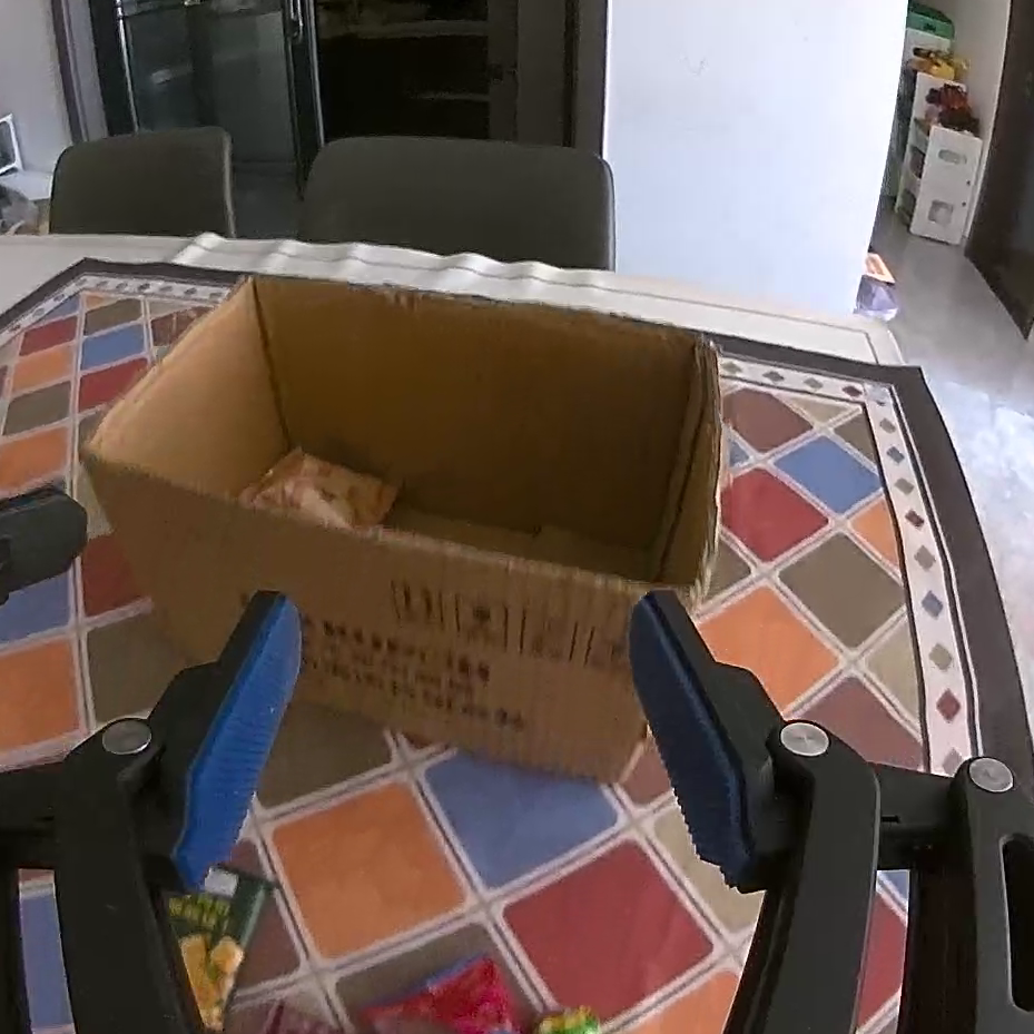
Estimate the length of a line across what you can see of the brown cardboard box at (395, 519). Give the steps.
Actual size ~ 19.1 cm
Endpoints: (355, 710), (442, 297)
Size in pixels = sqrt((442 - 355)**2 + (710 - 297)**2) = 422 px
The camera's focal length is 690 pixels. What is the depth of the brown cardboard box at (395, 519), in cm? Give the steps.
Distance from the camera = focal length * actual size / size in pixels = 690 * 19.1 / 422 = 31.2 cm
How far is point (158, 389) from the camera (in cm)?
27.7
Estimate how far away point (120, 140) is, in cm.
91.2
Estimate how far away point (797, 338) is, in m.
0.58
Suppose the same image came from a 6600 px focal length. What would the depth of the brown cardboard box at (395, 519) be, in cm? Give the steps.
Distance from the camera = focal length * actual size / size in pixels = 6600 * 19.1 / 422 = 298.7 cm
